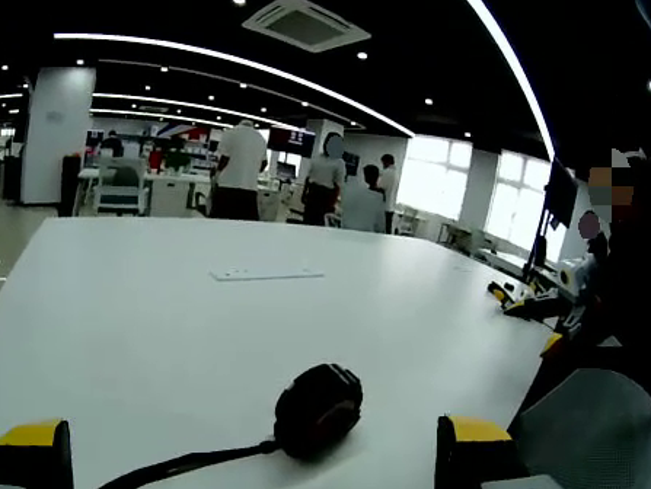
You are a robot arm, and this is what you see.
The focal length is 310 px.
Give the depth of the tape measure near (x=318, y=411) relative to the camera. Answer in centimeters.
Around 24.3 cm.
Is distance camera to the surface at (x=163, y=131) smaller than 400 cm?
Nope.
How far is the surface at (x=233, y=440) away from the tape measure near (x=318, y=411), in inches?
Around 3.7 in.
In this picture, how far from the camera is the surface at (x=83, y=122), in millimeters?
Around 3888 mm.
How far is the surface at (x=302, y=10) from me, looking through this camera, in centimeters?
Around 286.8 cm.
